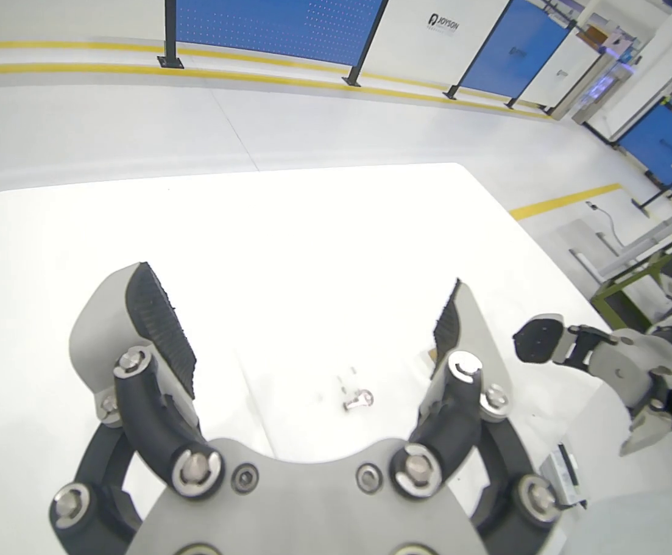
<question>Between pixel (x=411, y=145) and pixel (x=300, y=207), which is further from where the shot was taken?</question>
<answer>pixel (x=411, y=145)</answer>
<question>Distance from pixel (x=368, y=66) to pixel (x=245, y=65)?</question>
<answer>1.14 meters</answer>
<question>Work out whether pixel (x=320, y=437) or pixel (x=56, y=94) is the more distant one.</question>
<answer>pixel (x=56, y=94)</answer>
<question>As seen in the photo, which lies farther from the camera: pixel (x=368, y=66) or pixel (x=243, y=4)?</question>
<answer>pixel (x=368, y=66)</answer>
